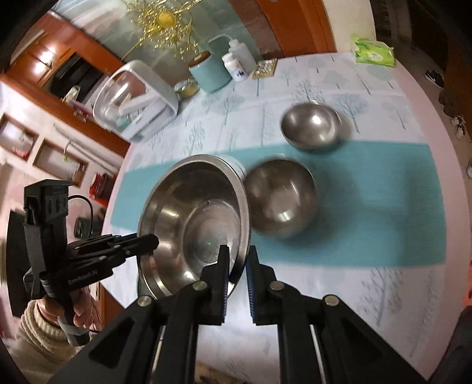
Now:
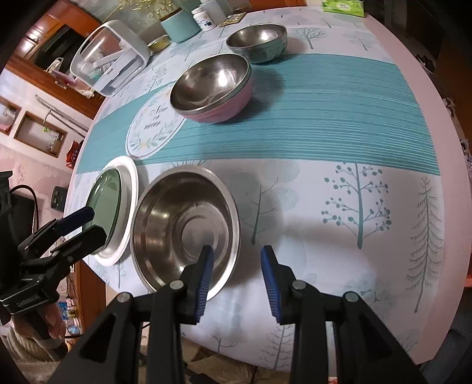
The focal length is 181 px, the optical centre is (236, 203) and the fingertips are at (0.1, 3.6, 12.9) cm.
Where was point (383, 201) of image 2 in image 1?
[398, 292]
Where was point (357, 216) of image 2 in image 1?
[379, 305]
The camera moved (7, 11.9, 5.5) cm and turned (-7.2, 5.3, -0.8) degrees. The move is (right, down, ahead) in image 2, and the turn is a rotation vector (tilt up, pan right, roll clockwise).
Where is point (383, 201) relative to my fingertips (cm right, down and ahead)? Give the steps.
Match in image 1: (398, 292)
Lens distortion: too large to triangulate
Depth by eye ~ 14.6 cm
Right of the camera ~ 15.8 cm
Down from the camera ~ -0.3 cm
From the fingertips = (right, down, depth) - fingertips = (15.8, -0.3, 14.6) - (0.1, 3.6, 12.9) = (15.7, -3.9, 1.7) cm
Between the fingers? no
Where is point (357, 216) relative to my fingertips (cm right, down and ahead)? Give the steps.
Match in image 1: (379, 305)
Lens distortion: too large to triangulate
Depth by eye ~ 15.6 cm
Right of the camera ~ 12.5 cm
Down from the camera ~ 1.3 cm
From the fingertips = (right, down, depth) - fingertips = (12.5, 1.3, 15.6) - (0.1, 3.6, 12.9) = (12.4, -2.3, 2.7) cm
Between the fingers? no
